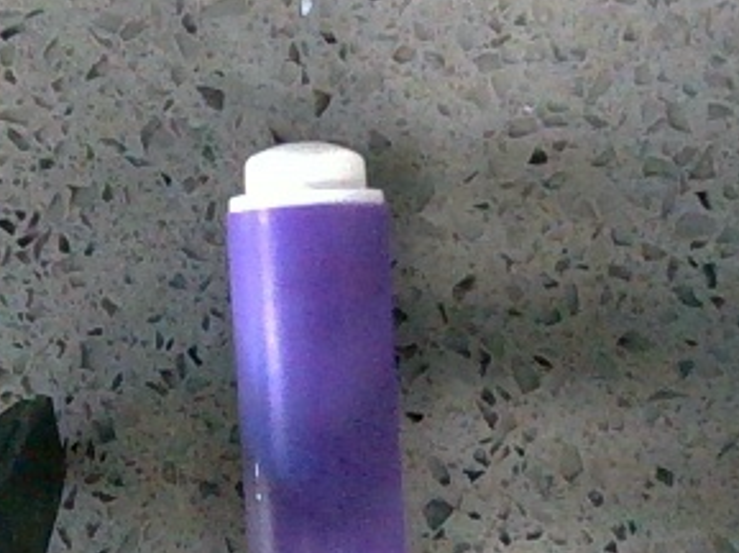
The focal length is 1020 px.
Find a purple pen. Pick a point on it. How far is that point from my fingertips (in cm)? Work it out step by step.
Where the fingertips would meet: at (459, 442), depth ≈ 10.2 cm
Purple pen: at (310, 275), depth ≈ 9.2 cm
Ahead = object depth - fingertip depth = 9.2 - 10.2 = -1.0 cm
Right of the fingertips ≈ -1.4 cm
Down from the fingertips ≈ -1.7 cm
Straight-line distance = √(ahead² + right² + down²) = √((-1.0)² + (-1.4)² + (-1.7)²) = 2.4 cm
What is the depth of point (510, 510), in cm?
10.2
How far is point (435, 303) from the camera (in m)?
0.103
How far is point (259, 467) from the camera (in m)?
0.094
